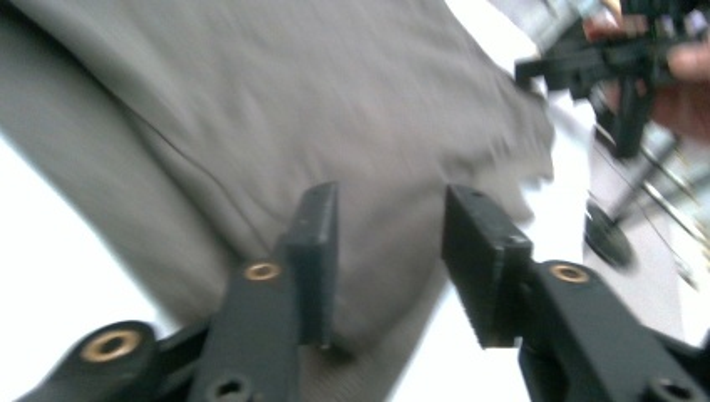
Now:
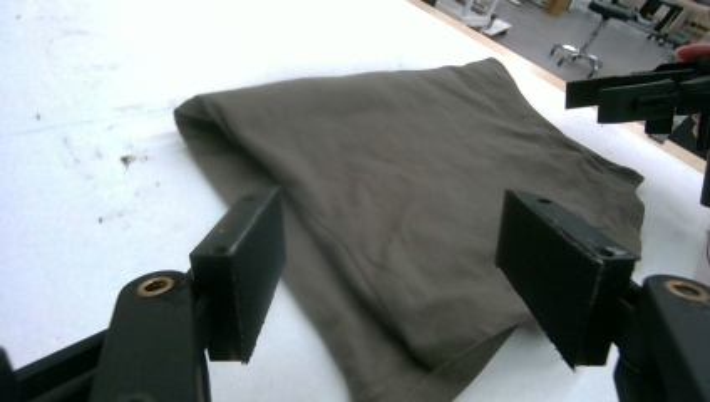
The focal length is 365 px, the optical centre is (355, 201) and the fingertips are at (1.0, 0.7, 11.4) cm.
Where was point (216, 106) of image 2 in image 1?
out of view
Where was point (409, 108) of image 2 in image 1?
out of view
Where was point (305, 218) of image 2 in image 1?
[150, 139]
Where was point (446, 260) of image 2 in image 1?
[366, 198]
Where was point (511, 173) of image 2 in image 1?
[431, 86]
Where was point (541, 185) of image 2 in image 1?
[461, 102]
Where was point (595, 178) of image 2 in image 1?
[512, 102]
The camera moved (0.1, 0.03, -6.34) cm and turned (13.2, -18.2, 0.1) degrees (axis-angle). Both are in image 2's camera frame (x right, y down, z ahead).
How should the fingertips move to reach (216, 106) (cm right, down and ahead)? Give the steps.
Same point in image 1: out of view, so can't triangulate
Depth by eye ~ 20.0 cm
Right of the camera = (x - centre x) * depth / focal length = (216 - 355) * 20.0 / 365 = -7.6 cm
Down from the camera = (y - centre y) * depth / focal length = (106 - 201) * 20.0 / 365 = -5.2 cm
From the fingertips = (right, down, depth) - fingertips = (-7.6, -5.2, 20.0) - (1.0, 0.7, 11.4) = (-8.6, -5.9, 8.6) cm
Would closing now pinch that exact spot? no
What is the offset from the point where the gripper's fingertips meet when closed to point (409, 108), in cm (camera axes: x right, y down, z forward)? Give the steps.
Same point in image 1: out of view, so can't triangulate
Depth by eye ~ 28.9 cm
Right of the camera = (x - centre x) * depth / focal length = (409 - 355) * 28.9 / 365 = 4.3 cm
Down from the camera = (y - centre y) * depth / focal length = (108 - 201) * 28.9 / 365 = -7.4 cm
From the fingertips = (right, down, depth) - fingertips = (4.3, -7.4, 28.9) - (1.0, 0.7, 11.4) = (3.3, -8.1, 17.5) cm
Would closing now pinch that exact spot? no
